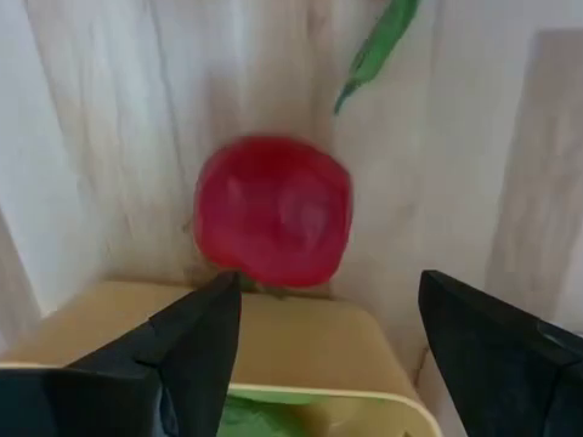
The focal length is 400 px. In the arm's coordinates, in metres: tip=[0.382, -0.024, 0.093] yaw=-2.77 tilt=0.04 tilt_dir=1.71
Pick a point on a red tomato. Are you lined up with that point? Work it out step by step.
Red tomato: pixel (275, 188)
Spot straight below the gripper: (320, 218)
Error right in the picture ≈ -0.019 m
Error up in the picture ≈ 0.013 m
Picture right, in the arm's axes = (cos(yaw), sin(yaw)) = (cos(-2.77), sin(-2.77)) = (-0.932, -0.363)
Picture up, in the arm's axes = (-sin(yaw), cos(yaw)) = (0.363, -0.932)
Move = error right × picture right + error up × picture up = -0.019 × (-0.932, -0.363) + 0.013 × (0.363, -0.932) = (0.022, -0.005) m
Target = tip + move = (0.382, -0.024) + (0.022, -0.005) = (0.404, -0.029) m
Distance to move = √(0.022² + (-0.005)²) = 0.023 m
Lined up (within 0.02 m)? 0.023 ≥ 0.02, so no
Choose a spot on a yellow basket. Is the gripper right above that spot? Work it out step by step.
Yellow basket: pixel (316, 356)
Spot straight below the gripper: (320, 218)
Error right in the picture ≈ -0.002 m
Error up in the picture ≈ -0.060 m
Picture right, in the arm's axes = (cos(yaw), sin(yaw)) = (cos(-2.77), sin(-2.77)) = (-0.932, -0.363)
Picture up, in the arm's axes = (-sin(yaw), cos(yaw)) = (0.363, -0.932)
Move = error right × picture right + error up × picture up = -0.002 × (-0.932, -0.363) + (-0.060) × (0.363, -0.932) = (-0.020, 0.057) m
Target = tip + move = (0.382, -0.024) + (-0.020, 0.057) = (0.362, 0.033) m
Distance to move = √((-0.020)² + 0.057²) = 0.060 m
Lined up (within 0.02 m)? 0.060 ≥ 0.02, so no
